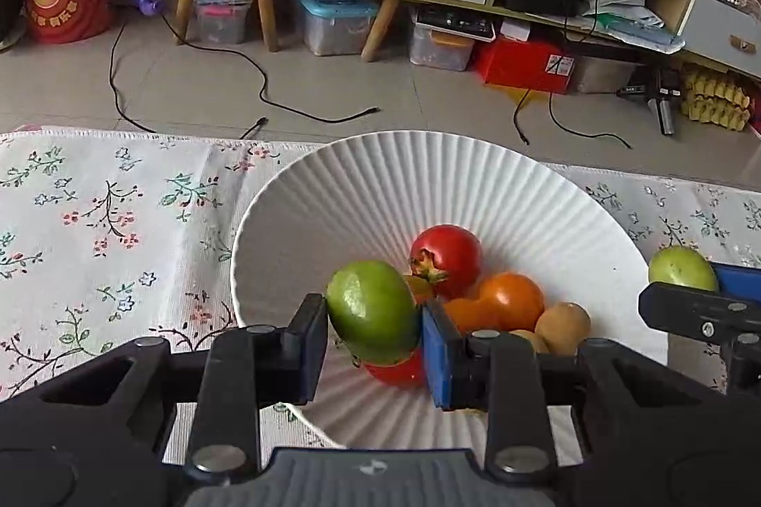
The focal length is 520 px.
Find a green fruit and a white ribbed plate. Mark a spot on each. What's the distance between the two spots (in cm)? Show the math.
Green fruit: pixel (373, 315), depth ≈ 13.9 cm
White ribbed plate: pixel (358, 200), depth ≈ 26.9 cm
Offset in the image plane ≈ 3.0 cm
Depth offset = 26.9 − 13.9 = 13.0 cm
Straight-line distance = √(offset in the image plane² + depth offset²) = √(3.0² + 13.0²) = 13.3 cm
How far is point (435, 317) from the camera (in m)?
0.130
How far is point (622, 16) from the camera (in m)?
1.070
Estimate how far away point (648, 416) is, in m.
0.064
